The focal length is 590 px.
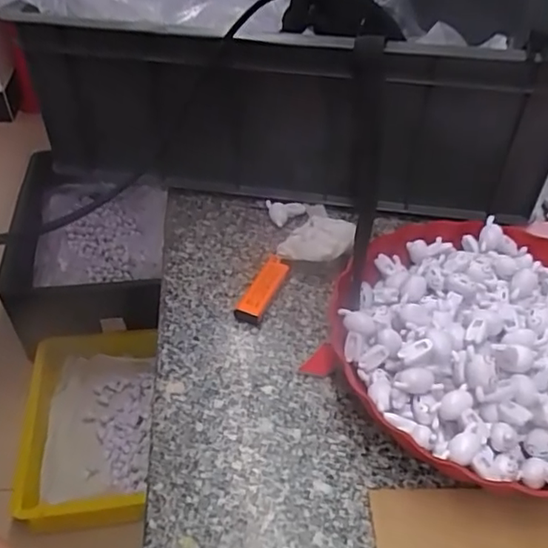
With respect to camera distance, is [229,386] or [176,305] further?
[176,305]

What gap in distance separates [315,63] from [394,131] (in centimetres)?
9.6

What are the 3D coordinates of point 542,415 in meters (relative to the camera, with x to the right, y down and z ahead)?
(0.172, 0.091, 0.378)

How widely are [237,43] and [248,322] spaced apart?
23.7 cm

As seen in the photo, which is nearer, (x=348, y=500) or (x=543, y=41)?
(x=348, y=500)

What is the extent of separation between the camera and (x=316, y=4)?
66.7 centimetres

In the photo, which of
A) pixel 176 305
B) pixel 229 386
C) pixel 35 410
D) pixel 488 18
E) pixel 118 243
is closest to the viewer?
pixel 229 386

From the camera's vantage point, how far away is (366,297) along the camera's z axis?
0.471 meters

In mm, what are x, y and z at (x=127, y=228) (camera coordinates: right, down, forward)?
(-428, -132, 1711)

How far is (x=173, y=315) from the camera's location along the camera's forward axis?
50.1 cm

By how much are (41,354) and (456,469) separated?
1.141 meters

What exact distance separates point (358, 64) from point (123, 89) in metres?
0.227

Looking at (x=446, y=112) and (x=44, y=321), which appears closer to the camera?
(x=446, y=112)

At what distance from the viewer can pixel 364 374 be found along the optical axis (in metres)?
0.425

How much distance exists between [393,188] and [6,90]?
6.569 feet

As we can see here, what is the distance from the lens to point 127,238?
170.7 cm

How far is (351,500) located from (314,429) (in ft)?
0.188

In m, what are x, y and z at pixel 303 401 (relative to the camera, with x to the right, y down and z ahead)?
(0.022, 0.095, 0.438)

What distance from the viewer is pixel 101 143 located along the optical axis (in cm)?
62.1

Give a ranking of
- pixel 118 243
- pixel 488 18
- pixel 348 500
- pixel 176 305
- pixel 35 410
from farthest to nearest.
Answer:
pixel 118 243, pixel 35 410, pixel 488 18, pixel 176 305, pixel 348 500

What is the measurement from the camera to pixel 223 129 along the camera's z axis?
0.581m

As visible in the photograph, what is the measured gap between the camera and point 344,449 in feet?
1.343

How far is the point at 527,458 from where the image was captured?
387 millimetres
